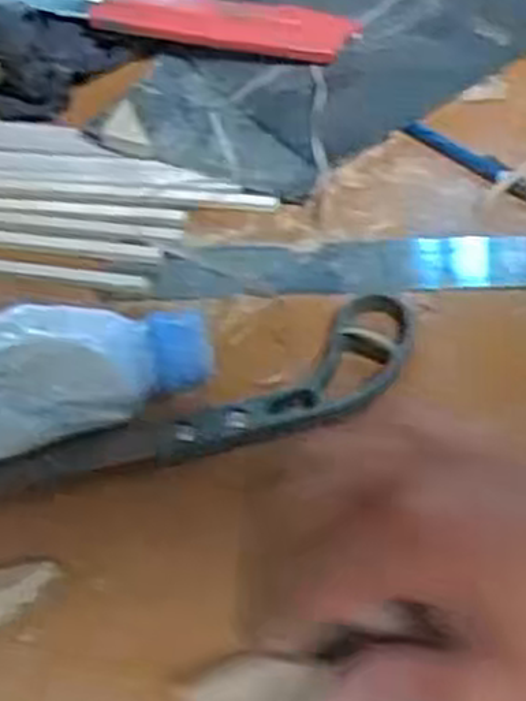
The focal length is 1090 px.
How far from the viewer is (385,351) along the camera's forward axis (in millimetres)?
443

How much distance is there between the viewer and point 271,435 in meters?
0.424

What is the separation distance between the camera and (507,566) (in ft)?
0.990

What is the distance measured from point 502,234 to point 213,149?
143mm

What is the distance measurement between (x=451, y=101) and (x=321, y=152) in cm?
7.6

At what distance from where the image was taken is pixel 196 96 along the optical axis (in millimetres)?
544

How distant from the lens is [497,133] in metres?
0.515

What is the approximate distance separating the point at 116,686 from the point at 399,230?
224 millimetres

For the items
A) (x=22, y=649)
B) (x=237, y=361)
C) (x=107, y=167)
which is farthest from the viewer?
(x=107, y=167)

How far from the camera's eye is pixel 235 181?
503mm

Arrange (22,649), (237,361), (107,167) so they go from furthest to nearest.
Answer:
1. (107,167)
2. (237,361)
3. (22,649)

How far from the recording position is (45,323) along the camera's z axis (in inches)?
16.76

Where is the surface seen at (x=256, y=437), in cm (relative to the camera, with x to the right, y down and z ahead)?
(-0.2, 3.2, 42.3)

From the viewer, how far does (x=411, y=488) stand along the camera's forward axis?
30.9 cm

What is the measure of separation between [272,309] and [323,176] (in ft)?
0.270

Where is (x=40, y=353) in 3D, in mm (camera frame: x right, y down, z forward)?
(-81, 0, 414)

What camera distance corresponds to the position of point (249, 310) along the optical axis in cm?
46.7

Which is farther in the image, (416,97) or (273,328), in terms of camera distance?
(416,97)

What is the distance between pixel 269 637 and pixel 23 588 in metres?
0.097

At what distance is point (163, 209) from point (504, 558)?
25.3 cm

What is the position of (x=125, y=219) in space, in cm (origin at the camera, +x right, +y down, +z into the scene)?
(-6.2, -6.0, 49.3)

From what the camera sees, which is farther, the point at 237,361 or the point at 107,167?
the point at 107,167

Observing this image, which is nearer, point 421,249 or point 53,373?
point 53,373
